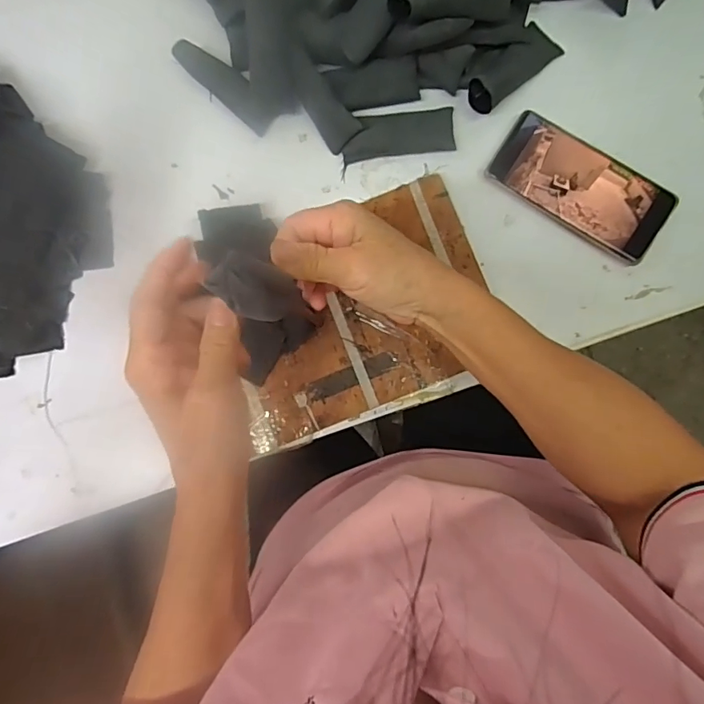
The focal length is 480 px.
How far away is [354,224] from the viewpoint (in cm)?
27.8

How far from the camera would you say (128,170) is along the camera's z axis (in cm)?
45.3

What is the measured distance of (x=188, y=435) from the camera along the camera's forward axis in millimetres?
253

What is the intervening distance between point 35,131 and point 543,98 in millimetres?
467

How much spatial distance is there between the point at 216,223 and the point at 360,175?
0.458 feet

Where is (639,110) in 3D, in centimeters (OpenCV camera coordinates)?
(27.4, -23.0, 44.1)

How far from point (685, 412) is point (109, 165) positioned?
1266mm

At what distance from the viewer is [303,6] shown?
40.9 cm

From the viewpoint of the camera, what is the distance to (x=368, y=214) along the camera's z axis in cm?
28.2

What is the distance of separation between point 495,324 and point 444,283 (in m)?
0.042

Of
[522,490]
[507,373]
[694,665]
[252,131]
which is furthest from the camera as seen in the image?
[252,131]

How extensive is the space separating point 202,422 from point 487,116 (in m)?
0.374

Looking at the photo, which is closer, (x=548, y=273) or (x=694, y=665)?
(x=694, y=665)

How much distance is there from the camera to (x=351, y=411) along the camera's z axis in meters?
0.428

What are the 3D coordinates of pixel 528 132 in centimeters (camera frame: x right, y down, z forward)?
(16.1, -20.0, 42.5)

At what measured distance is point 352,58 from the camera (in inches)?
15.88

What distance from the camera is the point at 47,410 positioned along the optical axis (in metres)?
0.461

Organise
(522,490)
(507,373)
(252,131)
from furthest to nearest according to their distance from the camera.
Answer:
(252,131) > (522,490) > (507,373)

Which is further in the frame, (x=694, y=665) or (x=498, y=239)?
(x=498, y=239)

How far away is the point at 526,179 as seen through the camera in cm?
42.6

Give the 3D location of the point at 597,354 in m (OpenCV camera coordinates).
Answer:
(0.605, 0.004, 1.168)

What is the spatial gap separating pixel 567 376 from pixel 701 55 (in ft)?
1.250
